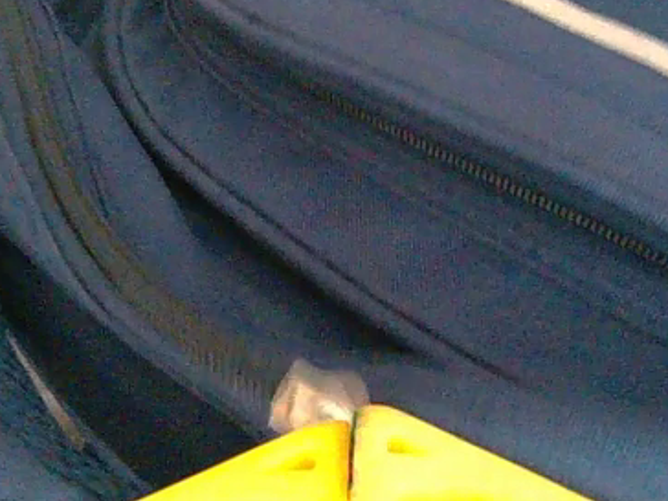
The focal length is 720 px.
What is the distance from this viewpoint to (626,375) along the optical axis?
6.41 inches

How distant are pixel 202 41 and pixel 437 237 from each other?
7.7cm

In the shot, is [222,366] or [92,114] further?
[92,114]

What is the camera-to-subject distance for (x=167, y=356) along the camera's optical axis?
0.126m

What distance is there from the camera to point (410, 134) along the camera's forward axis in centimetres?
16.7

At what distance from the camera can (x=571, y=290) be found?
0.543ft

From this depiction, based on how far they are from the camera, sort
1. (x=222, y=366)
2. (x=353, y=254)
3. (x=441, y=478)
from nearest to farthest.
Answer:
1. (x=441, y=478)
2. (x=222, y=366)
3. (x=353, y=254)

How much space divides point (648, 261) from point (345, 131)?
0.075 metres

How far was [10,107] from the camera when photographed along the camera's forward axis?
0.145 meters

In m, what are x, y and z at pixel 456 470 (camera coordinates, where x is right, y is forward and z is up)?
(0.013, 0.076, -0.022)

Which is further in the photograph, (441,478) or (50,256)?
(50,256)

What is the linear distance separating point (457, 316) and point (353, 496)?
0.325ft

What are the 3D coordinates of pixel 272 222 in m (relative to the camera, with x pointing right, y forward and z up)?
(-0.015, 0.173, 0.007)

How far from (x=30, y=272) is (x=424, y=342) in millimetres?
85

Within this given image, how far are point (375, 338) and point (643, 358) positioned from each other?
6.1 centimetres

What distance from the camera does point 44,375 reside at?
0.153m

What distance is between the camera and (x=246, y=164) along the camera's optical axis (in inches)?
6.93

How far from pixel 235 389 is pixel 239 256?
0.059 metres

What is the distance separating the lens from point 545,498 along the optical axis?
0.230 ft

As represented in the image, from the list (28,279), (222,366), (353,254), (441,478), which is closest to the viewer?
(441,478)

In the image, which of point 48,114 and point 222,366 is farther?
point 48,114

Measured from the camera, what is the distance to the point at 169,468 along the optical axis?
15.0cm

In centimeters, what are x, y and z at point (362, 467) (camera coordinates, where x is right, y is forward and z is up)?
(0.3, 7.7, -2.2)
